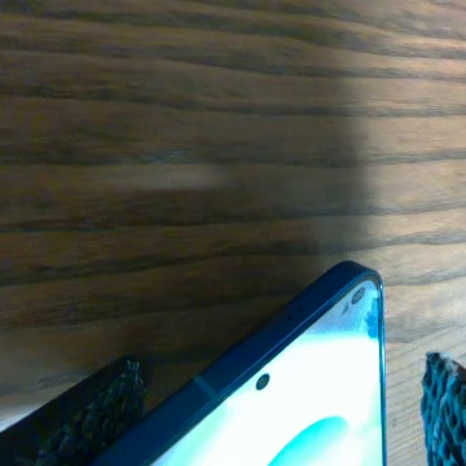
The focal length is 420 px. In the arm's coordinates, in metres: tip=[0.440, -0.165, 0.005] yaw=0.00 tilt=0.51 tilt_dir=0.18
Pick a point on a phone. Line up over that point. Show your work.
Phone: at (282, 407)
Where the gripper would land: (284, 382)
Offset right in the image: about -0.005 m
Offset up in the image: about 0.002 m
Image right, in the arm's axes = (cos(yaw), sin(yaw)) = (cos(0.00), sin(0.00)) = (1.000, 0.000)
Image up, in the arm's axes = (-sin(yaw), cos(yaw)) = (0.000, 1.000)
Move = offset right * image right + offset up * image up = -0.005 * (1.000, 0.000) + 0.002 * (0.000, 1.000) = (-0.005, 0.002) m
New position = tip + move = (0.440, -0.165) + (-0.005, 0.002) = (0.435, -0.163) m
Length of the move = sqrt((-0.005)^2 + 0.002^2) = 0.005 m
Lined up to begin with (within 0.02 m)? 0.005 < 0.02, so yes
